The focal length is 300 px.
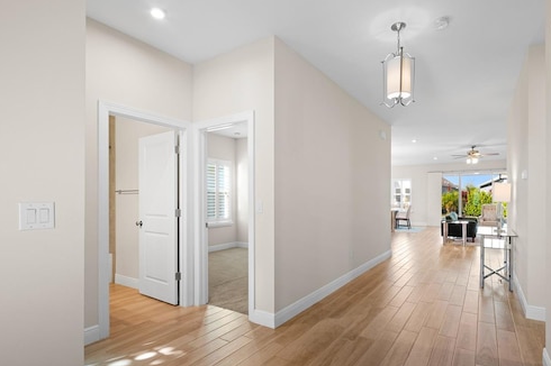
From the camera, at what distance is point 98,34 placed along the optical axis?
288cm

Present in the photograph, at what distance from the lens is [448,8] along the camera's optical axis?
2429 millimetres

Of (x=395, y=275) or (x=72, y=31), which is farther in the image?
(x=395, y=275)

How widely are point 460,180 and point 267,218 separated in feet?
36.3

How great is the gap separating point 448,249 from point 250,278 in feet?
18.9

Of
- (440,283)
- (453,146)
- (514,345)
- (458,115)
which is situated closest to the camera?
(514,345)

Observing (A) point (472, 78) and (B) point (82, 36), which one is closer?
(B) point (82, 36)

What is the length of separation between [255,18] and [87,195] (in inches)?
82.9

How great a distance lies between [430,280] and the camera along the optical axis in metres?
4.23

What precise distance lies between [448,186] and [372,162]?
813 centimetres

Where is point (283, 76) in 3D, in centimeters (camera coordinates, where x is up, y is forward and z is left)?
(105, 308, -11)

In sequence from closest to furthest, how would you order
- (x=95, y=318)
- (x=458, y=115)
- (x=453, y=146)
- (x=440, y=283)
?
(x=95, y=318) < (x=440, y=283) < (x=458, y=115) < (x=453, y=146)

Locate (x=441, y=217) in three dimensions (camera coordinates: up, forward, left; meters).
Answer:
(-1.39, 11.35, -6.71)

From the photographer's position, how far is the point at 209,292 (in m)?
3.97

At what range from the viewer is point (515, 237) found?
3649 millimetres

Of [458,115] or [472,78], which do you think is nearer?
[472,78]

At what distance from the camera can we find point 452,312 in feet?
9.75

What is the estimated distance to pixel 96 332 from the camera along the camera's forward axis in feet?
8.85

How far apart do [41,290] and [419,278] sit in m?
4.46

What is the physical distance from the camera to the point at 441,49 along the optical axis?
3111 millimetres

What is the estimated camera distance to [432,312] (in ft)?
9.84

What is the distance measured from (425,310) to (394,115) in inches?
143

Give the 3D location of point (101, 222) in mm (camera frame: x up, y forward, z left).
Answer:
(-366, 2797, 1517)
